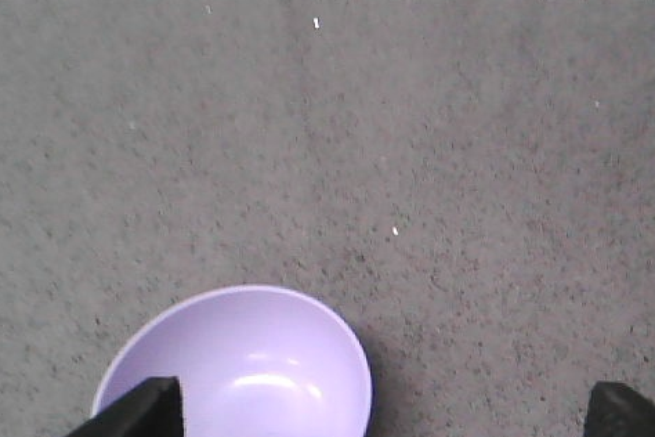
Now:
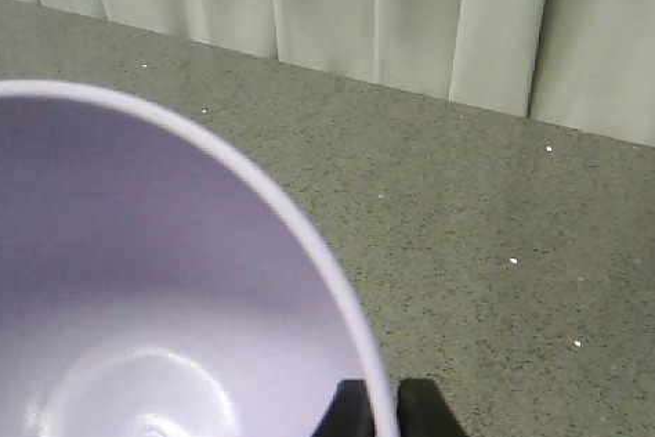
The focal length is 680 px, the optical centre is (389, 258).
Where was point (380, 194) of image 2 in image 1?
[132, 120]
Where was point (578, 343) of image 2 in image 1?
[397, 230]
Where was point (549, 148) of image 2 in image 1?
[316, 23]
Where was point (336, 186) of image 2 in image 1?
[73, 126]
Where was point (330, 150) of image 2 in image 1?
[56, 85]
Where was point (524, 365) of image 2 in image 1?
[344, 272]
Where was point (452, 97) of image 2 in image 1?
out of view
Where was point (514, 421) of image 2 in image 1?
hidden
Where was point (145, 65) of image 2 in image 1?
out of view
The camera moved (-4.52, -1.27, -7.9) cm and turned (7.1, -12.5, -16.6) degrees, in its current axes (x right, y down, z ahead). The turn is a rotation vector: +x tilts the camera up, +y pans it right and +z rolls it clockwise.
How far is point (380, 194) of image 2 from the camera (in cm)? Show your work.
Match in image 1: (132, 120)
Lens distortion: small
Without the rotation = (132, 120) rotated by (-7.1, 12.5, 16.6) degrees = (327, 168)
Disparity in x = 327 - 380 = -53 px
Pixels from centre = 327 - 389 = -62 px
Depth = (focal length * move right - pixels from centre * move ahead) / disparity = (680 * (-4.52) - (-62) * (-7.9)) / (-53) = (-3073.6 - 489.8) / (-53) = -3563.4 / (-53) = 67.2 cm
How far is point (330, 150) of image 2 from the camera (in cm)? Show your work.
Match in image 1: (56, 85)
Lens distortion: small
Without the rotation = (56, 85) rotated by (-7.1, 12.5, 16.6) degrees = (274, 122)
Disparity in x = 274 - 330 = -56 px
Pixels from centre = 274 - 389 = -115 px
Depth = (focal length * move right - pixels from centre * move ahead) / disparity = (680 * (-4.52) - (-115) * (-7.9)) / (-56) = (-3073.6 - 908.5) / (-56) = -3982.1 / (-56) = 71.1 cm
